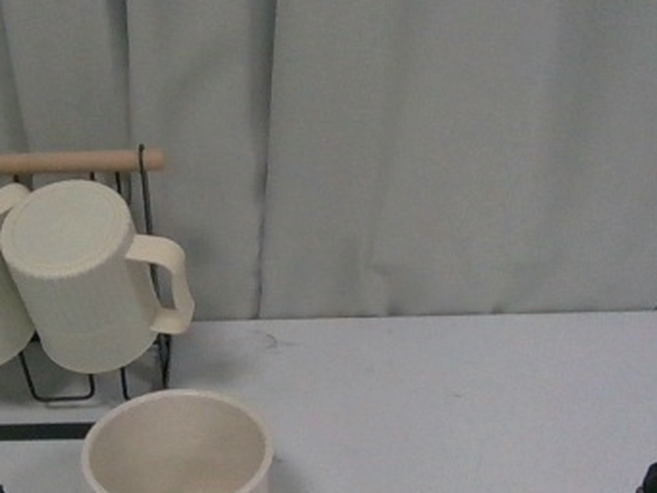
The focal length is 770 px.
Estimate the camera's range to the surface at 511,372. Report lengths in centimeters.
59.0
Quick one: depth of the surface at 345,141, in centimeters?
55.3
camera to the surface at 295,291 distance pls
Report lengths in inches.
24.5
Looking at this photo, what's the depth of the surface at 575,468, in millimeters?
499
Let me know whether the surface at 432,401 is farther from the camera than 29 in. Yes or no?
no
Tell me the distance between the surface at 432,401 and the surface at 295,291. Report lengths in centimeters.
14.4
